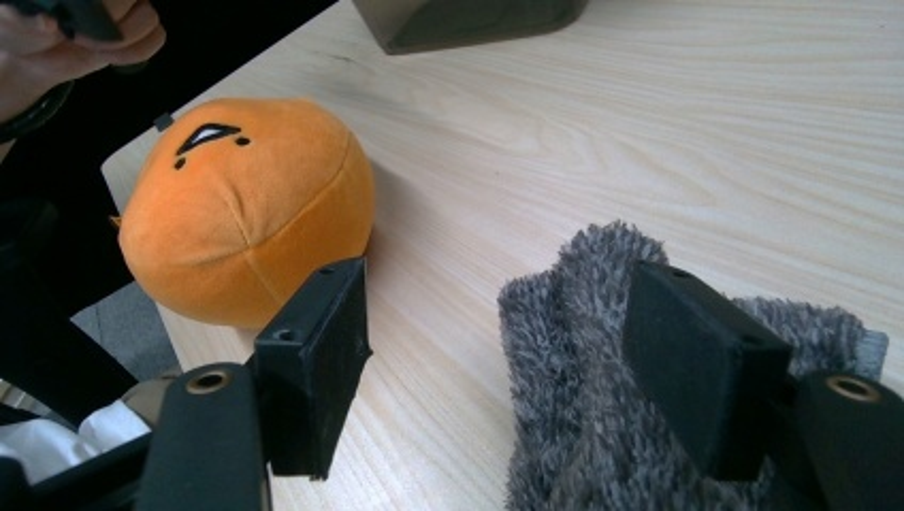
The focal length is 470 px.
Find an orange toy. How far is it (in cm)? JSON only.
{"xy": [250, 209], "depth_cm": 19.3}
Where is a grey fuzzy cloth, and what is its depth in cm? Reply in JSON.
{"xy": [600, 458], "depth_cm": 11.7}
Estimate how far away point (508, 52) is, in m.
0.369
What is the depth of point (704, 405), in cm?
7.0
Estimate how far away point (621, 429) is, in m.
0.107
